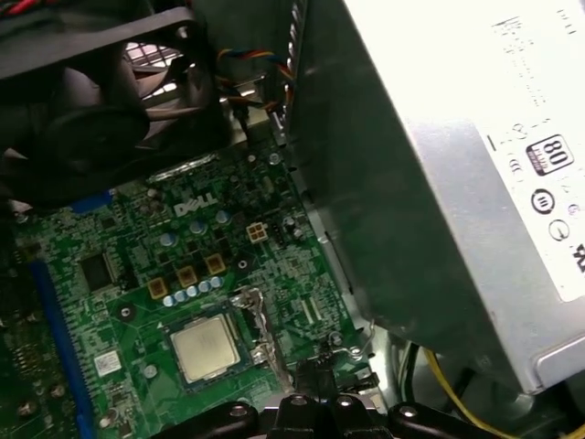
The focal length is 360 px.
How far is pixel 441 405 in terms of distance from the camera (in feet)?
0.757

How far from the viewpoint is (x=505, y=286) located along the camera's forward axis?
0.089 metres

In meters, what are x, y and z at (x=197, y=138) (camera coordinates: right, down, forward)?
(-0.044, -0.041, 0.171)

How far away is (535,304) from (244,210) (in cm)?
17.0

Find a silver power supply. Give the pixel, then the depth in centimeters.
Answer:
[457, 183], 9.2 centimeters

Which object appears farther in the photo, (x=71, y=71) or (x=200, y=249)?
(x=200, y=249)

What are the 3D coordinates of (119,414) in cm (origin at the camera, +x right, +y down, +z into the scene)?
(-10.0, 11.0, 20.8)

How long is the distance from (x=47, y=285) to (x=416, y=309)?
205 millimetres

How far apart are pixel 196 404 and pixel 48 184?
14.4cm

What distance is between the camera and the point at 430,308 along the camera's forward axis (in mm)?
122

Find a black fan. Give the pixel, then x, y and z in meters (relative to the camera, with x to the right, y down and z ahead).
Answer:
(92,120), at (-0.066, -0.035, 0.120)

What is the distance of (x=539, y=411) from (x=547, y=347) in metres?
0.199

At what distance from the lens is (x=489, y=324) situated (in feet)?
0.294

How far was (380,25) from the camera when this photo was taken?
0.097m

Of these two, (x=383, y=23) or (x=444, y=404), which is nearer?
(x=383, y=23)

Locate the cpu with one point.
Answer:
(206, 347)

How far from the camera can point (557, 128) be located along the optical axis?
9.6 cm

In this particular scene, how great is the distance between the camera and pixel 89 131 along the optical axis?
12.5 cm

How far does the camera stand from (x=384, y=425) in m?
0.102

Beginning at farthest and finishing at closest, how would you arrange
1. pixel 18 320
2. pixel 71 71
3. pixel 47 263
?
pixel 47 263, pixel 18 320, pixel 71 71
